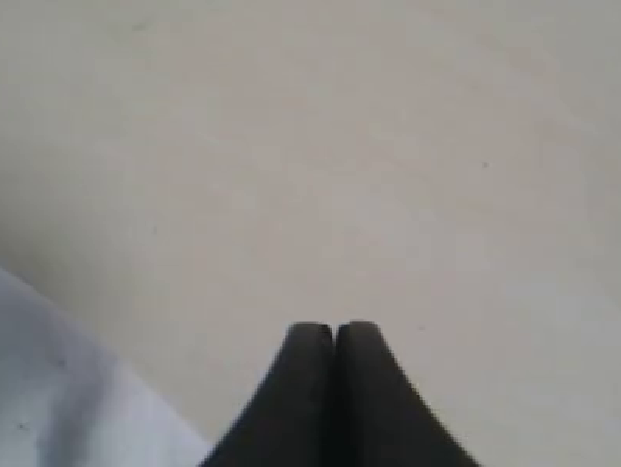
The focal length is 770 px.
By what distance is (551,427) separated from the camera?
0.196 meters

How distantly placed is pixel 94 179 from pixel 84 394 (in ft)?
0.134

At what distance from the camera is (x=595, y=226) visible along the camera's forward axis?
0.732ft

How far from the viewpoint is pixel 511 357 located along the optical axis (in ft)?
0.638

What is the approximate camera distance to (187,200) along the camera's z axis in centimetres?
16.2

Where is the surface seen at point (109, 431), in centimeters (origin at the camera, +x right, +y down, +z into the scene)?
(-3.6, 3.5, 14.3)

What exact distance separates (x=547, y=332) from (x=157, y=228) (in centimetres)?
10.7

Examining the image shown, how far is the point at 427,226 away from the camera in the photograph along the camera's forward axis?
0.629ft

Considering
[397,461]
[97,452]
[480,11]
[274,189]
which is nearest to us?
[397,461]

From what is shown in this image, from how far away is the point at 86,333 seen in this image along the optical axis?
145 millimetres

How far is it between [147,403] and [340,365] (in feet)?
0.193

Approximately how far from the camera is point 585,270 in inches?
8.51

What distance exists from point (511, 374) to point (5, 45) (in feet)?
0.452

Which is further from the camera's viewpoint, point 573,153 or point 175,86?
point 573,153

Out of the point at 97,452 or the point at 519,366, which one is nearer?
the point at 97,452

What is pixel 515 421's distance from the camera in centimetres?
19.0

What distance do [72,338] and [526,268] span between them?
0.388 ft

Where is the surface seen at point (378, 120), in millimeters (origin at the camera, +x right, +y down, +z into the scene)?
(17, -29, 193)

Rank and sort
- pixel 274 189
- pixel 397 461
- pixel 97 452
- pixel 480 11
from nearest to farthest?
pixel 397 461
pixel 97 452
pixel 274 189
pixel 480 11

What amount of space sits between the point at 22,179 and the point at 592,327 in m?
0.151

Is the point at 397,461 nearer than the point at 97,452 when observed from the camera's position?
Yes

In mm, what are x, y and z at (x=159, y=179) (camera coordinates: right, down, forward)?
(-31, -11, 160)

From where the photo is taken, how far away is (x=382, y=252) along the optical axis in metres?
0.183
